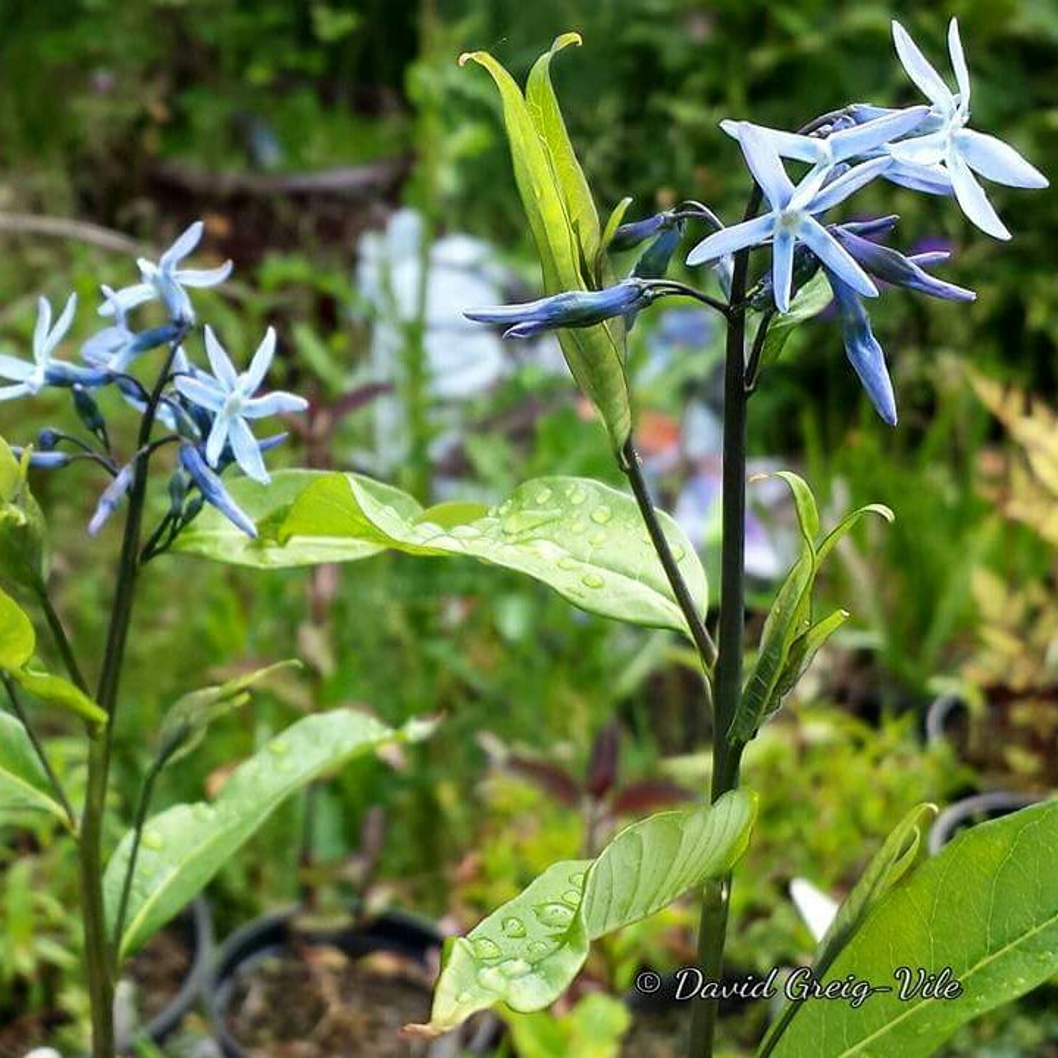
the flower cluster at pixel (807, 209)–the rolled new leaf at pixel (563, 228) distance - 4.9 centimetres.
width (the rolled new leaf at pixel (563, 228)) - 1.2 centimetres.
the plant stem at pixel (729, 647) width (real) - 0.5 centimetres.
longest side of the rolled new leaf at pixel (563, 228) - 7.9 centimetres.
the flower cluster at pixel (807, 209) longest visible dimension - 9.6 centimetres.
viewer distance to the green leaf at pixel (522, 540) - 47.5 centimetres.
